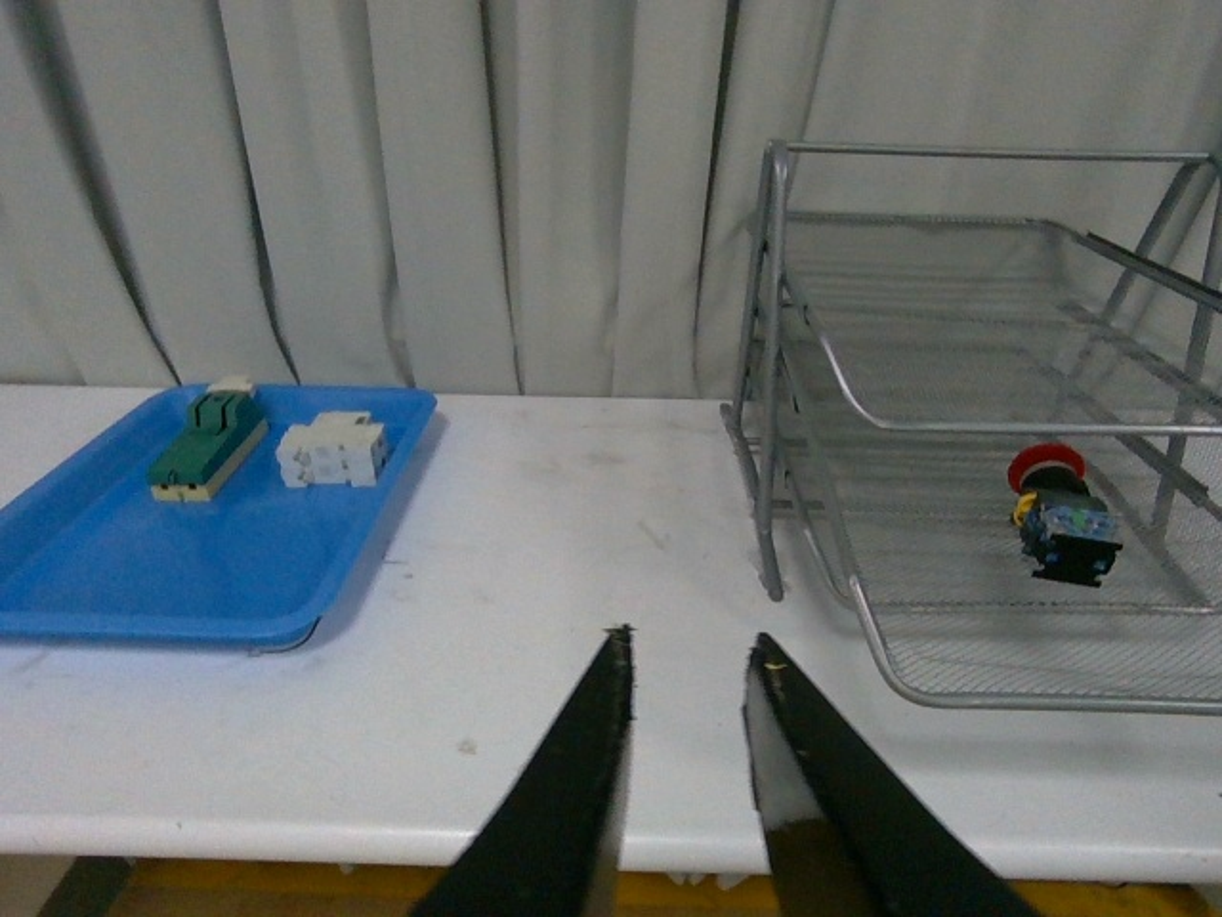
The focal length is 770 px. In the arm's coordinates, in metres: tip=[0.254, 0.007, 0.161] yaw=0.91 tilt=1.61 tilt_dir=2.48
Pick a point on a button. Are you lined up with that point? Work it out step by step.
Button: at (1064, 516)
Going straight down, the gripper lands: below the image
Error right in the image ≈ 0.212 m
Error up in the image ≈ 0.232 m
Image right, in the arm's axes = (cos(yaw), sin(yaw)) = (cos(0.91), sin(0.91)) = (0.614, 0.790)
Image up, in the arm's axes = (-sin(yaw), cos(yaw)) = (-0.790, 0.614)
Move = error right · image right + error up · image up = 0.212 · (0.614, 0.790) + 0.232 · (-0.790, 0.614) = (-0.053, 0.310) m
New position = tip + move = (0.254, 0.007) + (-0.053, 0.310) = (0.201, 0.317) m
Distance to move = √((-0.053)² + 0.310²) = 0.314 m
Lined up (within 0.02 m)? 0.314 ≥ 0.02, so no
